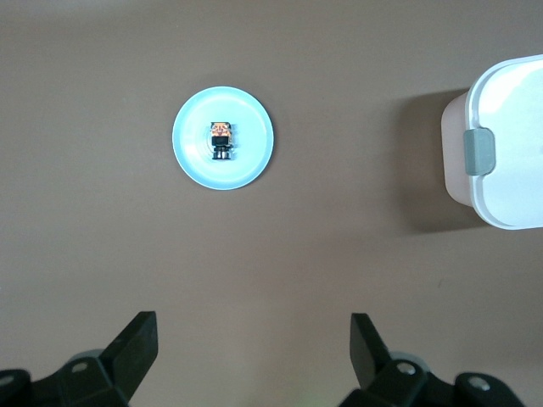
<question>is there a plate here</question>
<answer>Yes.</answer>
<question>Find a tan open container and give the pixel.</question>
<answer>This photo doesn't show any tan open container.</answer>
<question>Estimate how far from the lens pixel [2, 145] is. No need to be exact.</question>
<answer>Approx. 0.63m.</answer>
